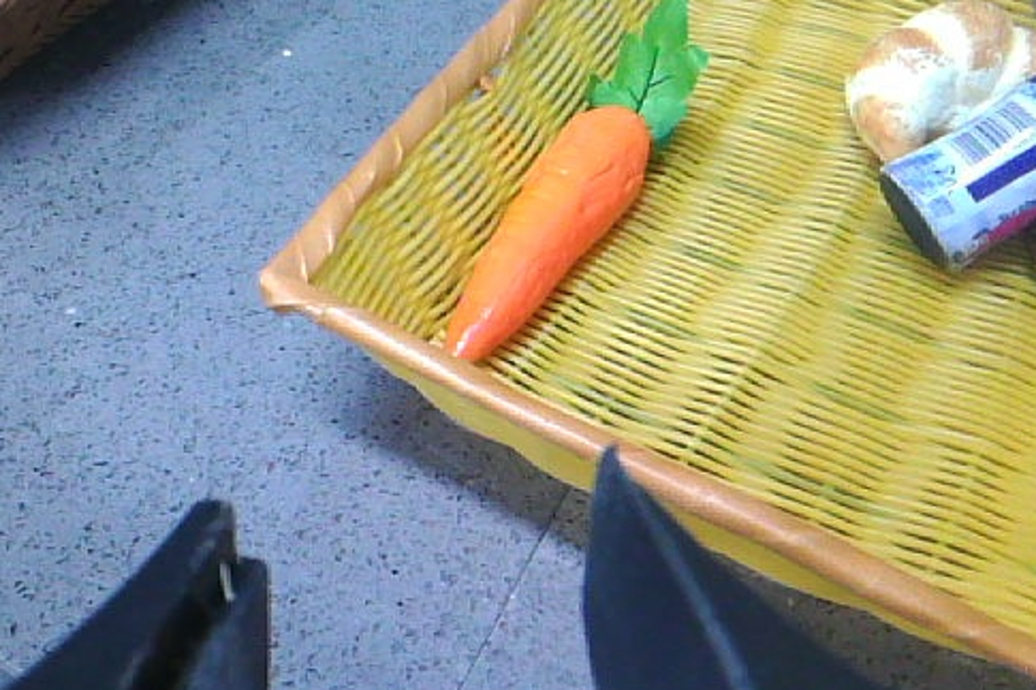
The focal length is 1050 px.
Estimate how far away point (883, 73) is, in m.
0.440
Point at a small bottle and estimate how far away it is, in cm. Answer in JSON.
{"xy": [972, 189], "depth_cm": 38.3}
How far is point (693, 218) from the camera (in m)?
0.427
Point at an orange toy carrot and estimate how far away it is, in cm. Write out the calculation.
Pixel: (584, 180)
Opposite edges: (541, 153), (622, 212)
Size in the image = √((622 − 541)² + (212 − 153)²) = 100 px
Actual size ≈ 3.8 cm
Distance = focal length × actual size / size in the image = 1050 × 3.8 / 100 = 39.9 cm
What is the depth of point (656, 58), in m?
0.431
